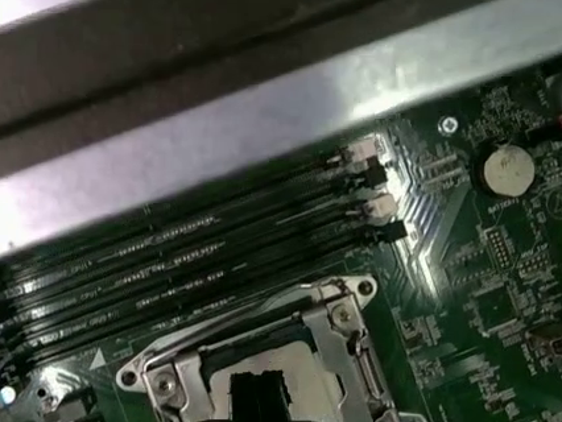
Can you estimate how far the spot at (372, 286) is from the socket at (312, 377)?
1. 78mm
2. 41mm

2.

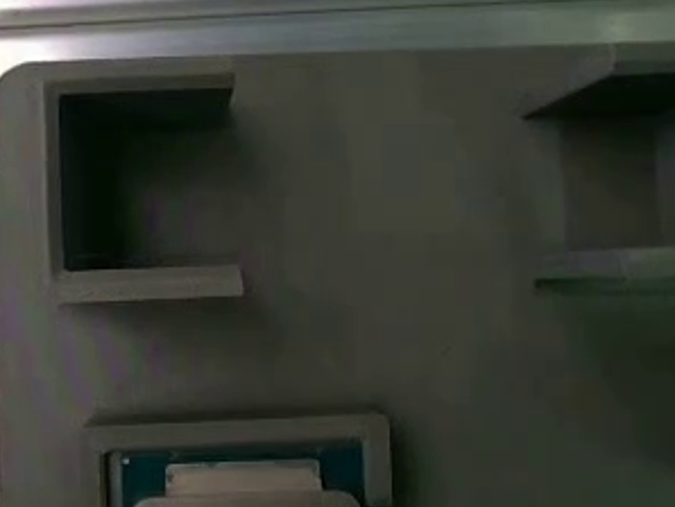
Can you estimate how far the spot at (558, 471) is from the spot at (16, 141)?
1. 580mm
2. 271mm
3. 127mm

3.

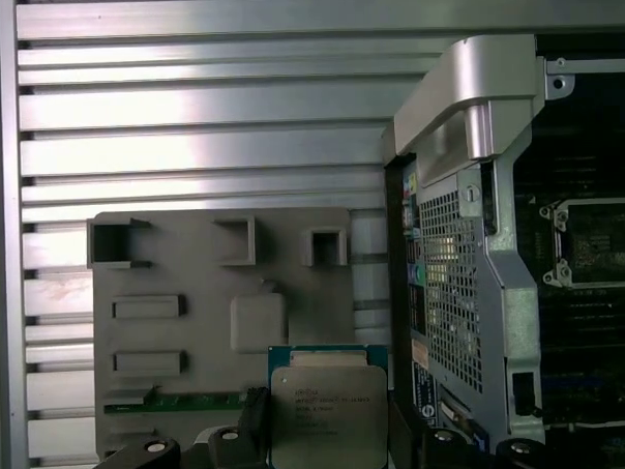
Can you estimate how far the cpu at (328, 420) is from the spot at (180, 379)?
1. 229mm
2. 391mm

1.

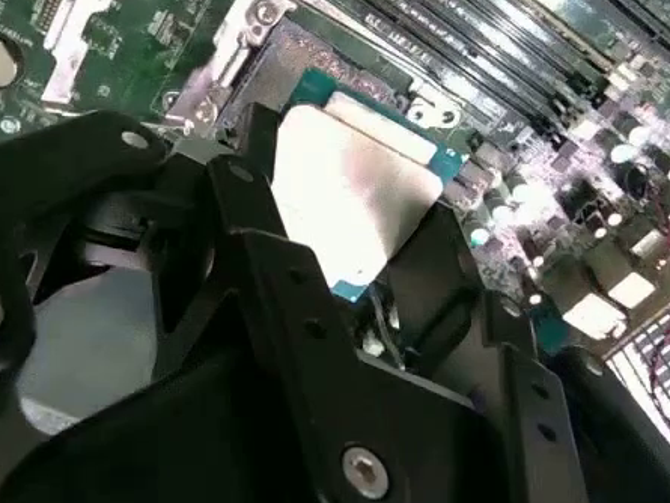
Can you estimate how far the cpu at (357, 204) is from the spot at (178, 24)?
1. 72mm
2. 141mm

2.

